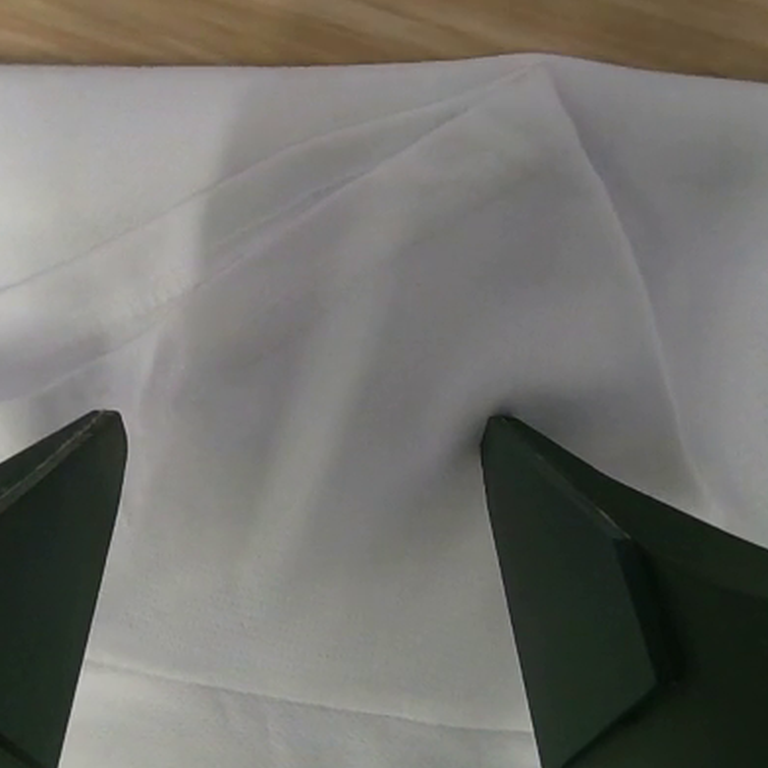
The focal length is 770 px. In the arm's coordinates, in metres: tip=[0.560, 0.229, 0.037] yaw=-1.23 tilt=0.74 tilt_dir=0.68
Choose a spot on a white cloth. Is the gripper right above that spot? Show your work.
White cloth: at (307, 270)
Going straight down, the gripper lands at: (310, 419)
Error right in the picture ≈ -0.001 m
Error up in the picture ≈ 0.031 m
Picture right, in the arm's axes = (cos(yaw), sin(yaw)) = (cos(-1.23), sin(-1.23)) = (0.334, -0.942)
Picture up, in the arm's axes = (-sin(yaw), cos(yaw)) = (0.942, 0.334)
Move = error right · picture right + error up · picture up = -0.001 · (0.334, -0.942) + 0.031 · (0.942, 0.334) = (0.029, 0.011) m
Target = tip + move = (0.560, 0.229) + (0.029, 0.011) = (0.589, 0.240) m
Distance to move = √(0.029² + 0.011²) = 0.031 m
Lined up (within 0.02 m)? 0.031 ≥ 0.02, so no
